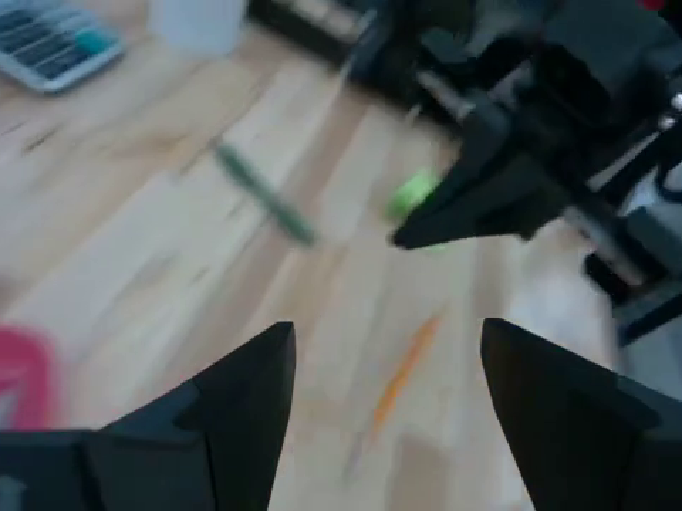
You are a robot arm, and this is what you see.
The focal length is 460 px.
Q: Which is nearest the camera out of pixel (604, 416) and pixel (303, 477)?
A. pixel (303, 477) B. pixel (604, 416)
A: B. pixel (604, 416)
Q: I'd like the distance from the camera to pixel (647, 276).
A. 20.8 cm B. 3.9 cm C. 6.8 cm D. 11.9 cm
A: A. 20.8 cm
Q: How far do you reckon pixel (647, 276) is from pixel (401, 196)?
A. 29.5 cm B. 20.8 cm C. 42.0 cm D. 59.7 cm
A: A. 29.5 cm
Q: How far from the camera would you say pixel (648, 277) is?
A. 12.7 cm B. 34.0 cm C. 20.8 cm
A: C. 20.8 cm
